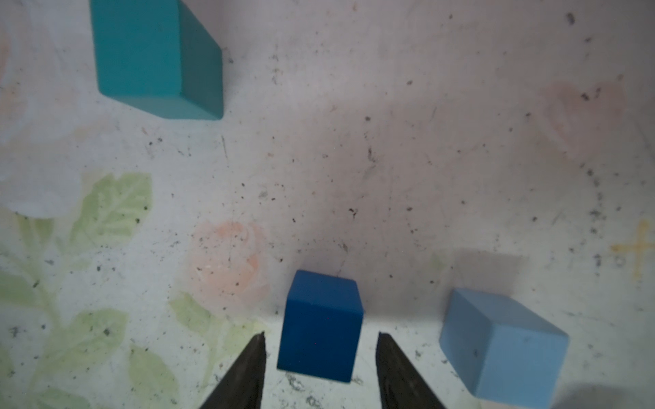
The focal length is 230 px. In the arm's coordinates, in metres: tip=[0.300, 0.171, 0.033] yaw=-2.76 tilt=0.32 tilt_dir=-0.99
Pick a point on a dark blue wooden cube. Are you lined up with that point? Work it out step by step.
Dark blue wooden cube: at (322, 304)
Going straight down, the gripper lands at: (318, 346)
Offset right in the picture ≈ 0.001 m
Offset up in the picture ≈ 0.019 m
Picture right, in the arm's axes = (cos(yaw), sin(yaw)) = (cos(-2.76), sin(-2.76)) = (-0.928, -0.372)
Picture up, in the arm's axes = (-sin(yaw), cos(yaw)) = (0.372, -0.928)
Move = offset right × picture right + offset up × picture up = 0.001 × (-0.928, -0.372) + 0.019 × (0.372, -0.928) = (0.006, -0.018) m
Target = tip + move = (0.300, 0.171) + (0.006, -0.018) = (0.306, 0.153) m
Distance to move = √(0.006² + (-0.018)²) = 0.019 m
Lined up (within 0.02 m)? 0.019 < 0.02, so yes
